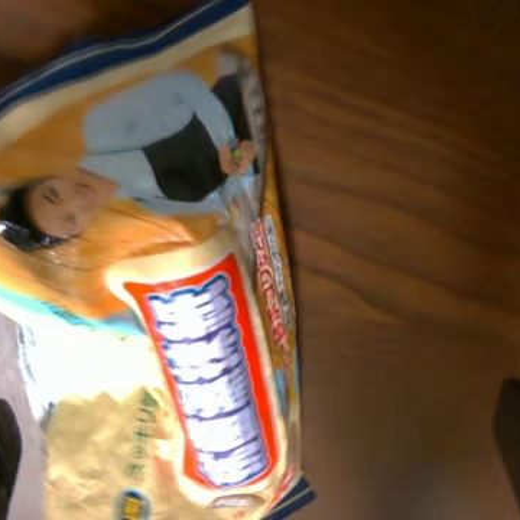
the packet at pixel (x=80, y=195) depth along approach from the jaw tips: 4 cm
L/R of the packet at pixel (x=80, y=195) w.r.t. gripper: Left
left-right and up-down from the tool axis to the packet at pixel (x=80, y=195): Left: 4 cm; up: 4 cm
